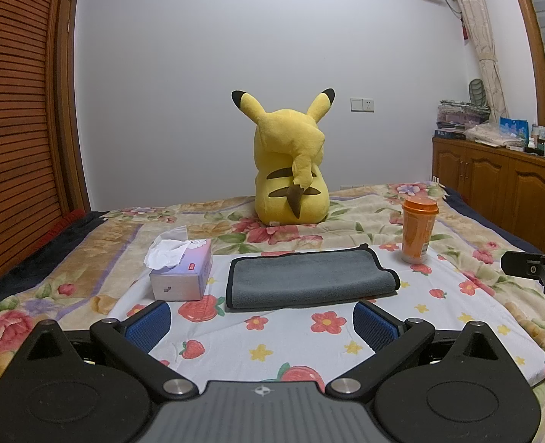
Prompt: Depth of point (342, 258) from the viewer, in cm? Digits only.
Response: 58.4

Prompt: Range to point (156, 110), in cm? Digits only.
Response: 163.0

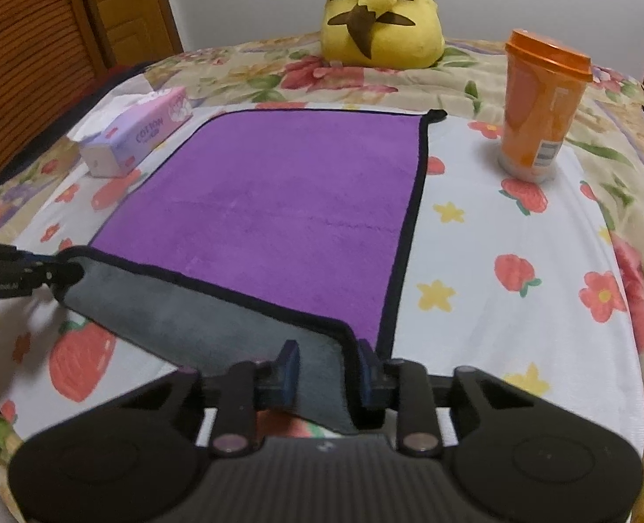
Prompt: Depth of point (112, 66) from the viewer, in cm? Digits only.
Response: 69.3

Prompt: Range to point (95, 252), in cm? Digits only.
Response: 23.1

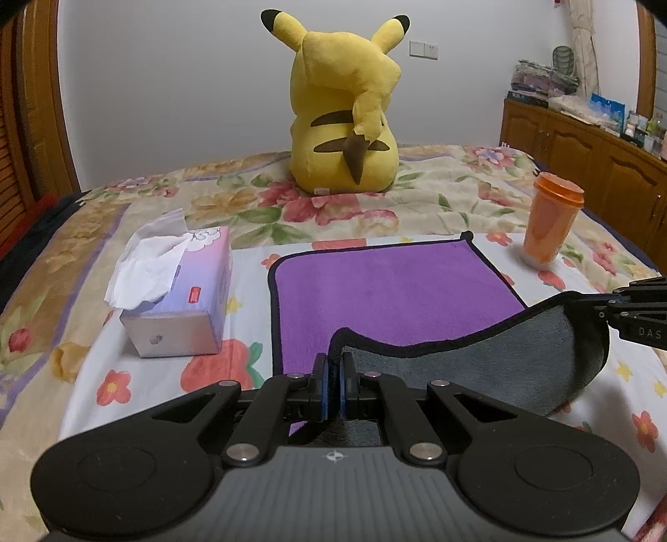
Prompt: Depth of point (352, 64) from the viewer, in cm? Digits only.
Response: 44.9

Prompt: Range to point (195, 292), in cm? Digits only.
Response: 25.3

